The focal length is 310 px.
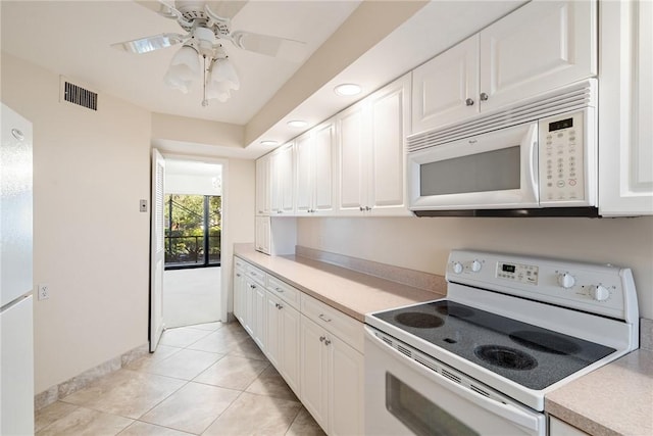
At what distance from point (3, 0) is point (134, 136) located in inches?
58.9

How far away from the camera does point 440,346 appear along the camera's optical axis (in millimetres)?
1115

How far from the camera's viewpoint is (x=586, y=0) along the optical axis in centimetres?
97

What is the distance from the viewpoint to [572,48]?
1.00m

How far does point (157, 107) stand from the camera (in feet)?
10.3

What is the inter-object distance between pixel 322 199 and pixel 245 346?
193cm

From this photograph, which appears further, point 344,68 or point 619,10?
point 344,68

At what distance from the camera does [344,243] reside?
9.45ft

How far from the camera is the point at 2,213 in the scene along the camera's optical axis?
1.12 metres

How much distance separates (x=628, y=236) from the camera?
1142 mm

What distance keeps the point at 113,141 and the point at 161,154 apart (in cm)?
86

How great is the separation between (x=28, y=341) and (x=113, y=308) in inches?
67.8

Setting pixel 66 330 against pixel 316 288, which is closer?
pixel 316 288

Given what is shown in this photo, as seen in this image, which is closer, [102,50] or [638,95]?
[638,95]

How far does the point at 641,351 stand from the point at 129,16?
2760 millimetres

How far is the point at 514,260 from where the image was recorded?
1408 millimetres

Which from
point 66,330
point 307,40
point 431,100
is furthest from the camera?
point 66,330

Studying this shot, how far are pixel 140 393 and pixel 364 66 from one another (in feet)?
9.57

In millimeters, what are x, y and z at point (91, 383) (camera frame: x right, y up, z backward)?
(-2003, -1408, -2623)

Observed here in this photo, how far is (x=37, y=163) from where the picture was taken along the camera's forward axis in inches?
90.7

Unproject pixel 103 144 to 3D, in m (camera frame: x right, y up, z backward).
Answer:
(-2.01, 0.66, -2.78)

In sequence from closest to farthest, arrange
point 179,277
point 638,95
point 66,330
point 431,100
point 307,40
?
1. point 638,95
2. point 431,100
3. point 307,40
4. point 66,330
5. point 179,277

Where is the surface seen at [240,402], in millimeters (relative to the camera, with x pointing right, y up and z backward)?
(-656, -1404, -2342)
